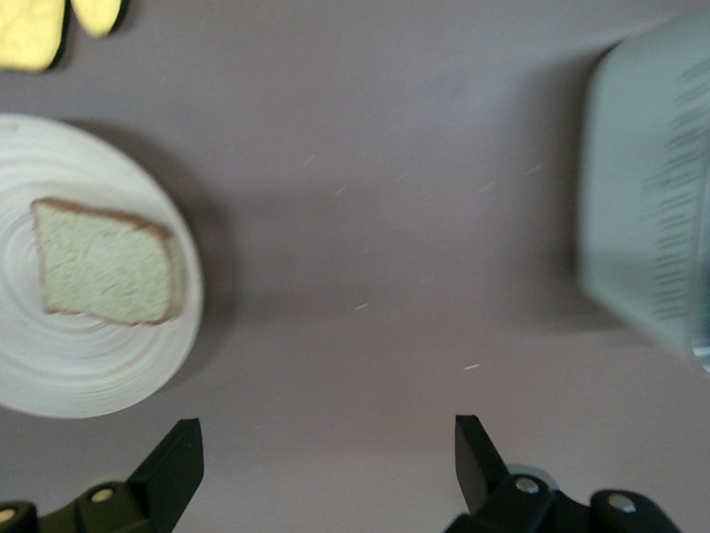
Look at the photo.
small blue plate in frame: no
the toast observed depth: 41.3 centimeters
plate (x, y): column 66, row 372
